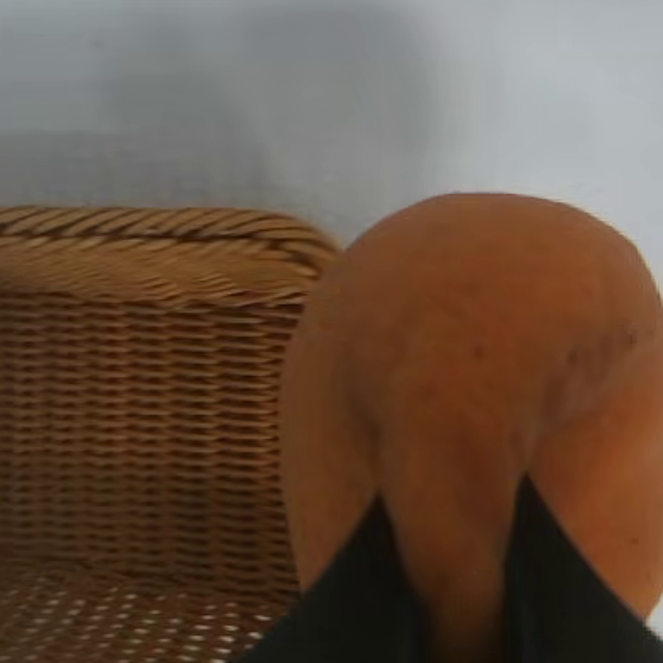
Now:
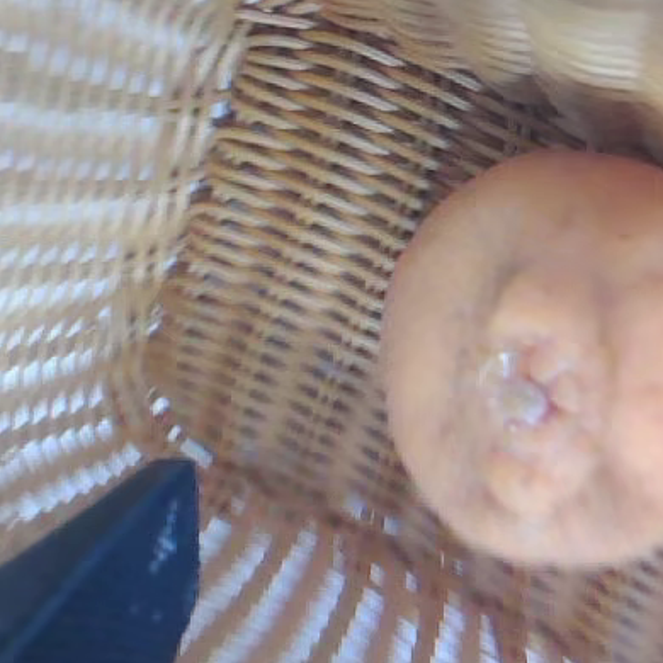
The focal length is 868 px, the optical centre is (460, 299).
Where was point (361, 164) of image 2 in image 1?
out of view
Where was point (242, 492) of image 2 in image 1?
out of view
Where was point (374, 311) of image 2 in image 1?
[27, 432]
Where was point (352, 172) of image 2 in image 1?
out of view
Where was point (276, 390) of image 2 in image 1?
out of view
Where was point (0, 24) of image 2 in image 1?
out of view
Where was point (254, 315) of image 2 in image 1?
out of view
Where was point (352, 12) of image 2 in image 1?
out of view
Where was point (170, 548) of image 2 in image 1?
on the gripper
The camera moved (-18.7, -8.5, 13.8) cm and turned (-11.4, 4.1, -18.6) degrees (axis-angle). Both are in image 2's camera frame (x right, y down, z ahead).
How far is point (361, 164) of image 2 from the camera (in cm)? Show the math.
Same point in image 1: out of view, so can't triangulate
Estimated depth: about 21.5 cm
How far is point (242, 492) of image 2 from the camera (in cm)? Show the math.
Same point in image 1: out of view, so can't triangulate
Estimated depth: about 23.5 cm
